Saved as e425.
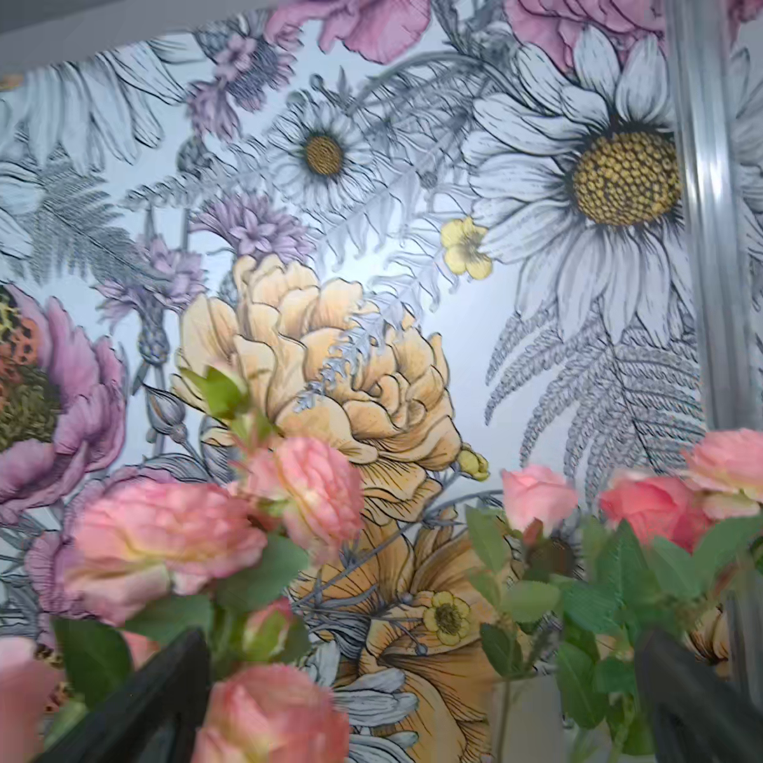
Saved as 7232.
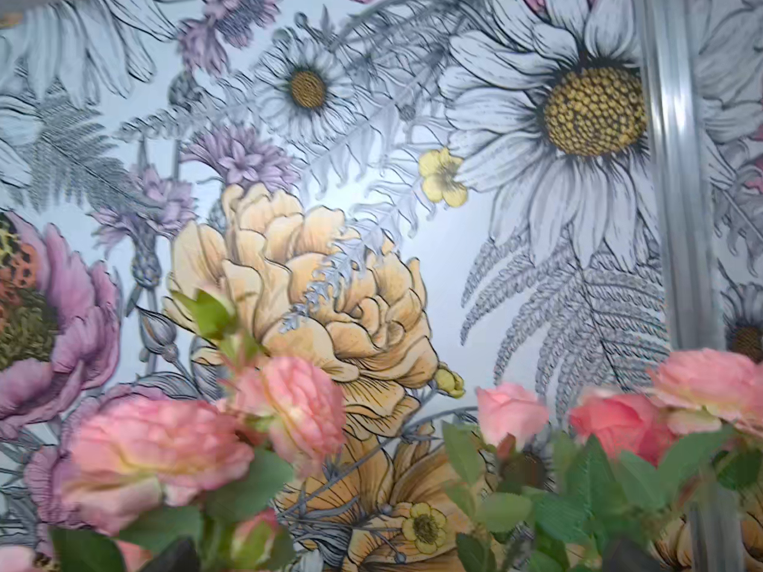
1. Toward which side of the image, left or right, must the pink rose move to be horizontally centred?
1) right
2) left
1
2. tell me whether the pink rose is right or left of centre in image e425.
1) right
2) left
2
